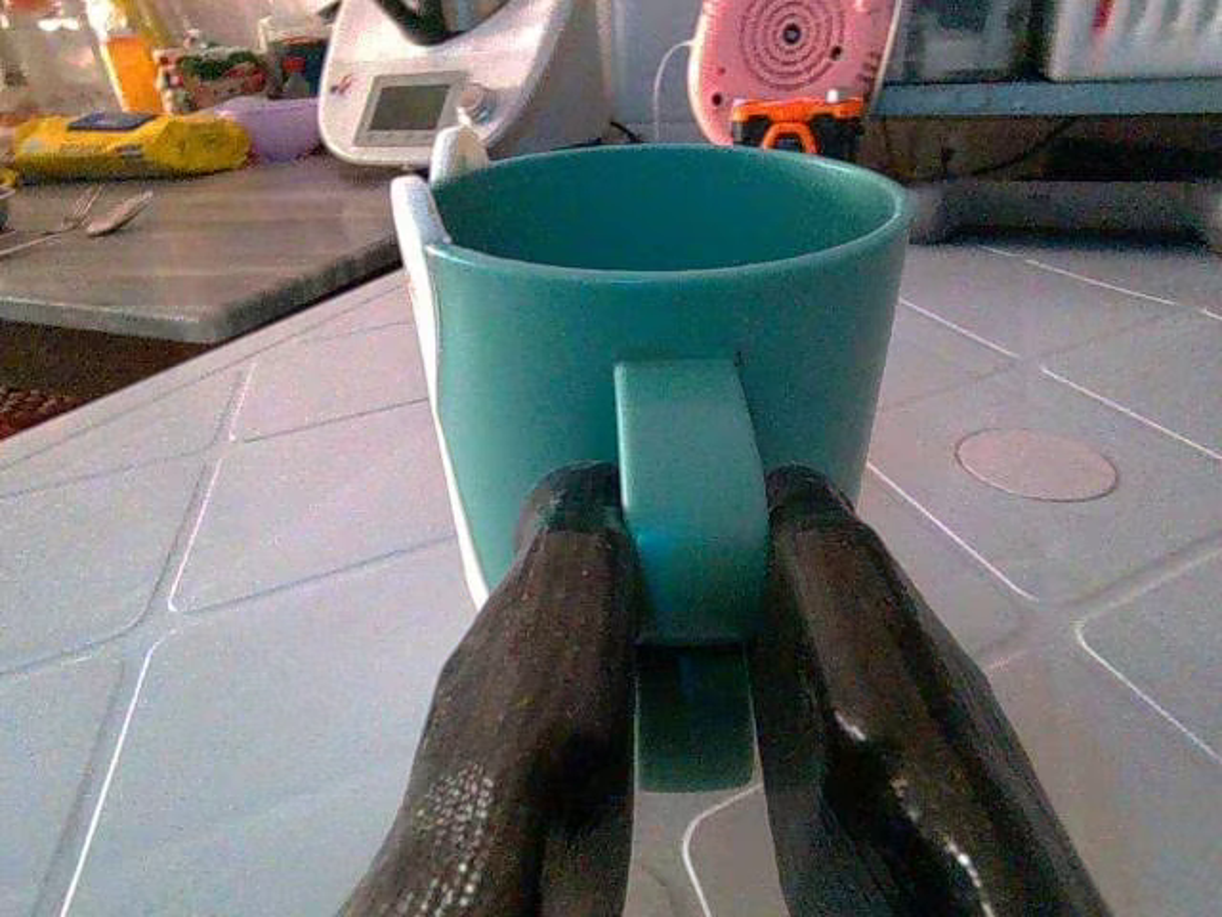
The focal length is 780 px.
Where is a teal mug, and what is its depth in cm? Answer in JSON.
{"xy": [669, 314], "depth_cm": 9.3}
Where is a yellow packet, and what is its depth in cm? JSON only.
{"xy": [121, 144], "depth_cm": 87.0}
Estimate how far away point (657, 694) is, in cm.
8.5
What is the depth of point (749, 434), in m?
0.09
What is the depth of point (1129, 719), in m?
0.16
